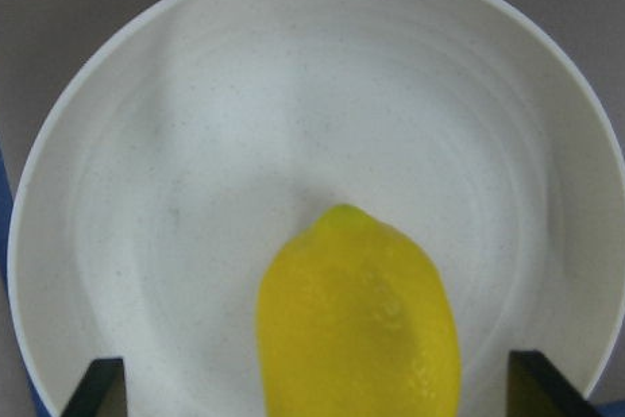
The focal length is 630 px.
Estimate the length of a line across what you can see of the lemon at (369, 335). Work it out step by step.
True size ≈ 6.0 cm
Edge pixels: (257, 335), (455, 335)
Size in the image = 455 - 257 = 198 px
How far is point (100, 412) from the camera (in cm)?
12.4
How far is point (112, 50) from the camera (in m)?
0.185
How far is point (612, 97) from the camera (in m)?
0.218
